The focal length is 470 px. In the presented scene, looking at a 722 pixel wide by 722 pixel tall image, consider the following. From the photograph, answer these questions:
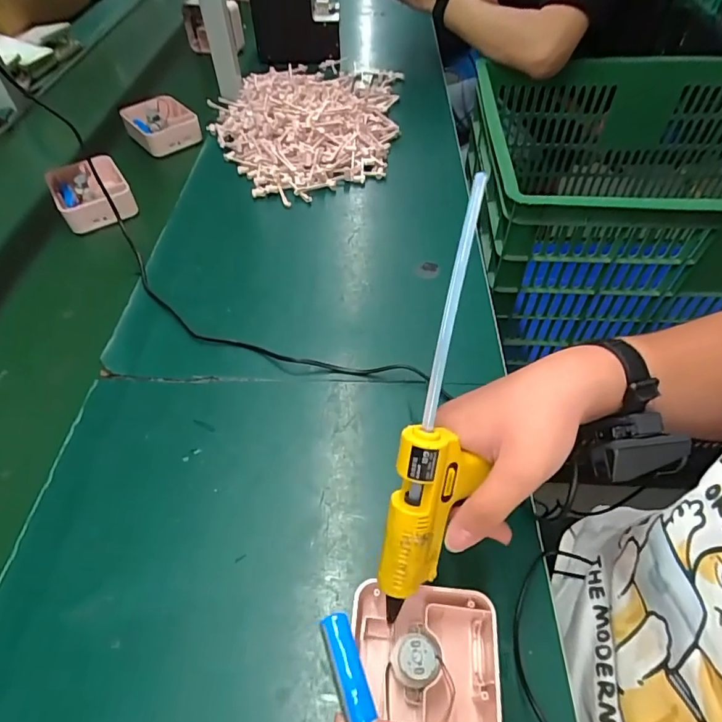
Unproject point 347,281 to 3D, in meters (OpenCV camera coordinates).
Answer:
(-0.017, -0.100, 0.593)

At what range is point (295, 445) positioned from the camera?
459 mm

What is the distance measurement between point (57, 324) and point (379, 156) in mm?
528

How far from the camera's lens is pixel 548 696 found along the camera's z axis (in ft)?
1.081

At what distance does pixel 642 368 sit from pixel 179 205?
2.182ft

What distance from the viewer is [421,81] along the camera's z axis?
3.315ft

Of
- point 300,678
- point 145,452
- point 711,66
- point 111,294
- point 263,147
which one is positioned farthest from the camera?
point 711,66

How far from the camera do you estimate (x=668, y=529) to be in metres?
0.312

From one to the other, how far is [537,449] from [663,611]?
0.142 meters

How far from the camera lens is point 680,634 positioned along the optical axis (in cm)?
29.9

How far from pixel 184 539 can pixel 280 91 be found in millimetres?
802

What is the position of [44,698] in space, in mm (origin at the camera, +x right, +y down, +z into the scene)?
(-222, 236, 330)

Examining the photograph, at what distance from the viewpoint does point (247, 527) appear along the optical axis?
407mm

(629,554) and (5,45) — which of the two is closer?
(629,554)

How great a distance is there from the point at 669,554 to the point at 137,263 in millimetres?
634

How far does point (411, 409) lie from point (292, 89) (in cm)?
69.4

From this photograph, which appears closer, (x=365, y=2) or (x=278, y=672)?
(x=278, y=672)

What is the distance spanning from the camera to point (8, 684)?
332 millimetres

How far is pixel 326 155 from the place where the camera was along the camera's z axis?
0.758 m

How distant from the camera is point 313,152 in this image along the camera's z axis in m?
0.747

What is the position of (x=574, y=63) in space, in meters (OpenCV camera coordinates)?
(0.384, -0.533, 0.848)

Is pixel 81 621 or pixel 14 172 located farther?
pixel 14 172

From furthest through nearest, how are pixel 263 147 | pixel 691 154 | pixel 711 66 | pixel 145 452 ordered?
1. pixel 691 154
2. pixel 711 66
3. pixel 263 147
4. pixel 145 452
